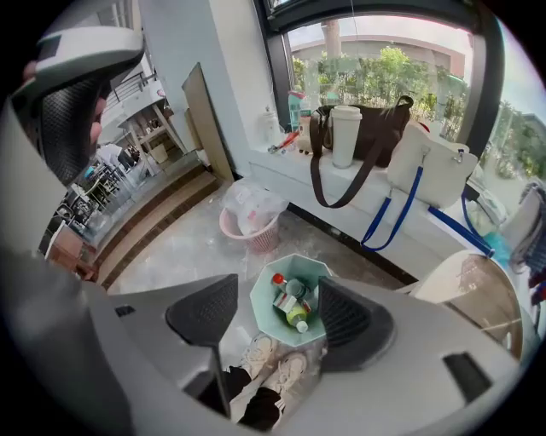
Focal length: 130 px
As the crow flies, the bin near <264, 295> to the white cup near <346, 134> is 54.1 centimeters.
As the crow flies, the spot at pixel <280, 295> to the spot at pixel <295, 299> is 5.6 centimeters.
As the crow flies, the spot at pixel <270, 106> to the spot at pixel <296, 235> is 74.2 centimeters.
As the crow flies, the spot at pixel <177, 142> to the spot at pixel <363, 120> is 177.5 centimeters.
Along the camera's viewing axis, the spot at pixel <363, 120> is 34.1 centimeters out.
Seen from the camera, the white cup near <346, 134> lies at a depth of 31.9 centimeters.
